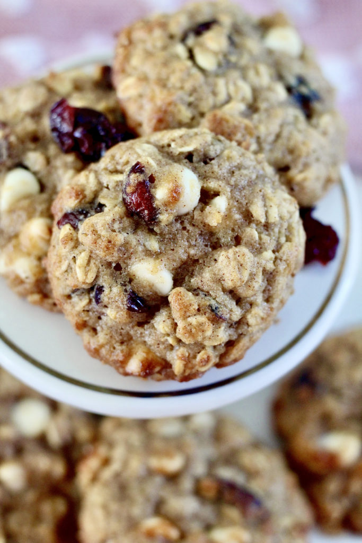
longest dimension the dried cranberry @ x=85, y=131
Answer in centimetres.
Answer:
Approximately 2.0 centimetres
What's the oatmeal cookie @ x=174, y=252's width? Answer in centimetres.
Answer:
Approximately 5.6 centimetres
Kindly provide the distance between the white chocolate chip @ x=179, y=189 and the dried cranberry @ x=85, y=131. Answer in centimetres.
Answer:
Approximately 3.6 centimetres
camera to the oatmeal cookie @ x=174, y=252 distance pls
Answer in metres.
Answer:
Approximately 0.187 metres
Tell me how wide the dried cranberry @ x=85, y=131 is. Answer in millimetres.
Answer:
Approximately 12 millimetres
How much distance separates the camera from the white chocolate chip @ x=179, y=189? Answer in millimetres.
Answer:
Approximately 182 millimetres
